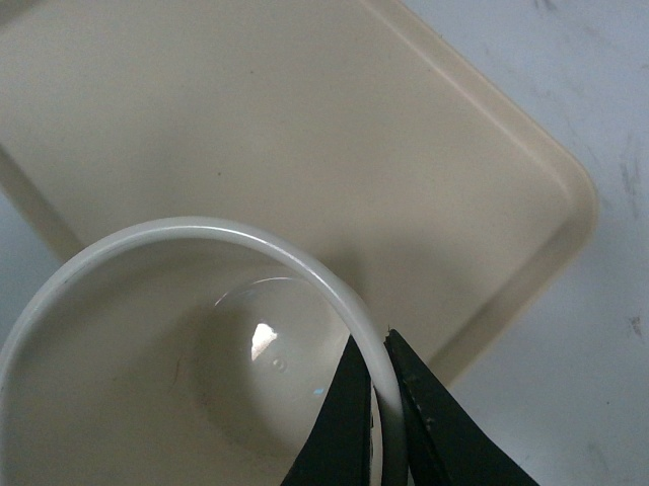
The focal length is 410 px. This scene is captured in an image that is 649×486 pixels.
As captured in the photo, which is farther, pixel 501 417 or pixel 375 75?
pixel 375 75

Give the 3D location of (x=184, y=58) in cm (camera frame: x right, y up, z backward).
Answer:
(-8.1, 10.9, -22.9)

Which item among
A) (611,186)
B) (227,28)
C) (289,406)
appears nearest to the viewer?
(289,406)

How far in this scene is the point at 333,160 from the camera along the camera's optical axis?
8.40 inches

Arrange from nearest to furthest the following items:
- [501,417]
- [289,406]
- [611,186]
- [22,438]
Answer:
[22,438] < [289,406] < [501,417] < [611,186]

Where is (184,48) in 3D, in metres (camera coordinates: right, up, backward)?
(-0.081, 0.115, -0.230)

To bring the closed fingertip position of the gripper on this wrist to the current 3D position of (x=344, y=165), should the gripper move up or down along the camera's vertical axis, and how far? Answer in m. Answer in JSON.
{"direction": "up", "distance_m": 0.066}

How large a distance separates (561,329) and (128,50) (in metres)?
0.278

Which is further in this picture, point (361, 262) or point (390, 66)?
point (390, 66)

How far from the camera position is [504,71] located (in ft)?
0.752

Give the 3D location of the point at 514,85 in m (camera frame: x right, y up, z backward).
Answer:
(0.107, 0.092, -0.227)

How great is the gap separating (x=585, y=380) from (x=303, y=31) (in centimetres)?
23.7

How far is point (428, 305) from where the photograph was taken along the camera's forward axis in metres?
0.197

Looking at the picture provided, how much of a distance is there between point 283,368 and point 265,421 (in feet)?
0.066

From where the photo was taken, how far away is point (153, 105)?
222mm

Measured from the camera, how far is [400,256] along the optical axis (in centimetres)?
20.2

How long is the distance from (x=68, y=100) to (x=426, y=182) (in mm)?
201

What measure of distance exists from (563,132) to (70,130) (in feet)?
0.886

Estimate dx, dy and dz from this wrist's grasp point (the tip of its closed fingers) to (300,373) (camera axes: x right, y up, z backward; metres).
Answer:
(-0.017, -0.026, -0.057)

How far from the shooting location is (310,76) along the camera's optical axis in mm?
226

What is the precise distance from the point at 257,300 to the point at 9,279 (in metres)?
0.139

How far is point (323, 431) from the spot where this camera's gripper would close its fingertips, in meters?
0.035

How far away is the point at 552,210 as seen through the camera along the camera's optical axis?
0.680ft

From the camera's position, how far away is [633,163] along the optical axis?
21.6cm

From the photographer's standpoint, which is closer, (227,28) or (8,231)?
(8,231)

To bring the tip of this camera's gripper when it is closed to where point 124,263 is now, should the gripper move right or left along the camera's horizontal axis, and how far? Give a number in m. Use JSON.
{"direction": "left", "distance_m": 0.055}

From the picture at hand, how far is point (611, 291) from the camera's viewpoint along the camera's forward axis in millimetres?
201
